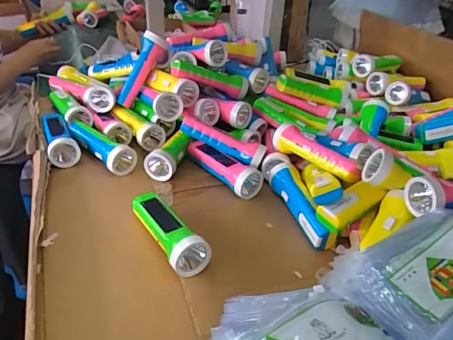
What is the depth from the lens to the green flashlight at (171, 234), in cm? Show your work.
Edge pixels: (143, 194), (201, 271)
Actual size across the line of sight ~ 13.9 cm
Size in pixels = sqrt((201 - 143)**2 + (271 - 194)**2) = 96 px
Focal length ~ 380 px
Distance = focal length * actual size / size in pixels = 380 * 13.9 / 96 = 55.0 cm
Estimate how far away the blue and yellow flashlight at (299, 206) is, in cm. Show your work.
Edge pixels: (268, 154), (331, 248)
Actual size across the line of sight ~ 18.4 cm
Size in pixels = sqrt((331 - 268)**2 + (248 - 154)**2) = 113 px
Distance = focal length * actual size / size in pixels = 380 * 18.4 / 113 = 61.9 cm
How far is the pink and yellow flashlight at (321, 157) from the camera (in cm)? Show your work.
Edge pixels: (274, 132), (360, 173)
Actual size across the line of sight ~ 16.1 cm
Size in pixels = sqrt((360 - 274)**2 + (173 - 132)**2) = 95 px
Distance = focal length * actual size / size in pixels = 380 * 16.1 / 95 = 64.4 cm
